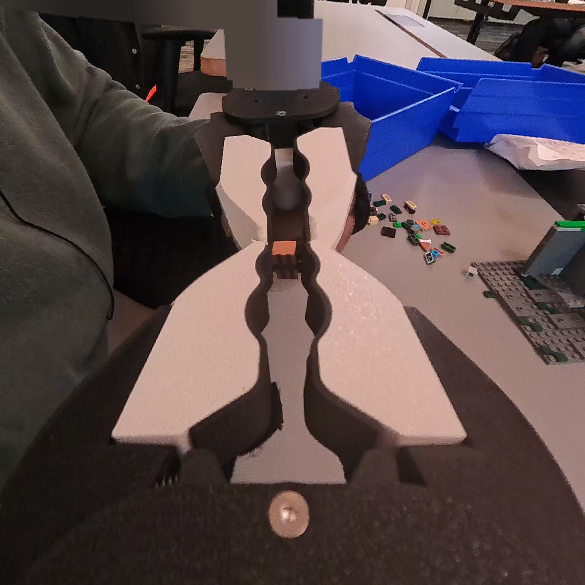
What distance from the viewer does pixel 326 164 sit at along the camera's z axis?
0.168 meters

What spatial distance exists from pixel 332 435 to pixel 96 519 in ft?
0.142

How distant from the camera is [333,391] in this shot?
73 mm

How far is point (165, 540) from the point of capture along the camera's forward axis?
4.9 cm

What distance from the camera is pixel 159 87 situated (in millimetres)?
1281

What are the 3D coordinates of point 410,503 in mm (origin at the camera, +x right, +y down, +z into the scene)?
(17, 31, 53)

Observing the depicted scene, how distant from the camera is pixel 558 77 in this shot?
0.676 metres

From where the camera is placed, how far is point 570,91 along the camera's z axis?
54.5cm

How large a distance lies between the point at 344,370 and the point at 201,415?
0.102ft

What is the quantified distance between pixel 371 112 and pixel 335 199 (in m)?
0.607

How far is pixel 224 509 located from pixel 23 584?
25mm

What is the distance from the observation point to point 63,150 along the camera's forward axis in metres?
0.253

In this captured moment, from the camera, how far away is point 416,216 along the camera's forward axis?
44.7cm

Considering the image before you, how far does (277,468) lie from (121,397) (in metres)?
0.184

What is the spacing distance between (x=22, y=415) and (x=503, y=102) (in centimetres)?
70.8

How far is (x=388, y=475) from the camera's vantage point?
0.196 feet

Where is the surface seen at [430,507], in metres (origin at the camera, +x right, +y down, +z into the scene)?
(0.020, 0.031, 0.053)

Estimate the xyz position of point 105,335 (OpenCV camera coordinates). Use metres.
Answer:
(-0.144, 0.032, 0.270)
